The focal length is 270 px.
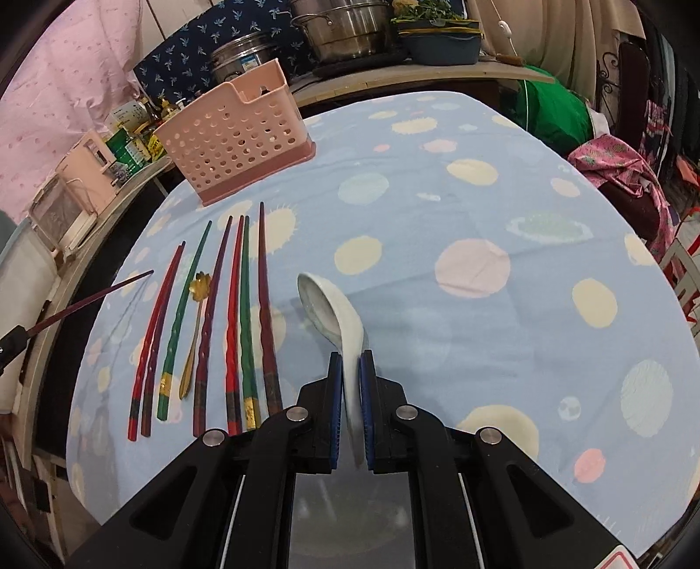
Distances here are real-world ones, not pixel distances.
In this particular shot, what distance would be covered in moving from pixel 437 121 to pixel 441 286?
0.28 meters

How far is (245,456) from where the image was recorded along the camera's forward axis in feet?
0.20

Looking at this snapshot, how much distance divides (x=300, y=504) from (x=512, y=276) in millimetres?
176

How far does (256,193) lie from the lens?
303 mm

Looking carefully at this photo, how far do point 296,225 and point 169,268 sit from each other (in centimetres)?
18.3

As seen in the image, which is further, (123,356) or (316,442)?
(123,356)

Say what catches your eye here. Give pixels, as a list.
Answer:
- white spoon (333, 311)

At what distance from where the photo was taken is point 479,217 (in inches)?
7.07

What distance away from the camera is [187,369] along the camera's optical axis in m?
0.18

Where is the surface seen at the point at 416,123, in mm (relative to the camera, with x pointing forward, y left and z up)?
(311, -88, 233)

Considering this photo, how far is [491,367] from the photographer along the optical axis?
0.398 ft

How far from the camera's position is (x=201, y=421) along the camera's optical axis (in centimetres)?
14.7

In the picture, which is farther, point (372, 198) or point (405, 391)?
point (372, 198)

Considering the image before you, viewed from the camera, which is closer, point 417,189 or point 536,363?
point 536,363

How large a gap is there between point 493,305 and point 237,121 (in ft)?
1.09

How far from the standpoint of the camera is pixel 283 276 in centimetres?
20.3

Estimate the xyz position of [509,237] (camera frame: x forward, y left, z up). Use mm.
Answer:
(162, -108, 39)

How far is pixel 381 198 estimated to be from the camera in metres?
0.22
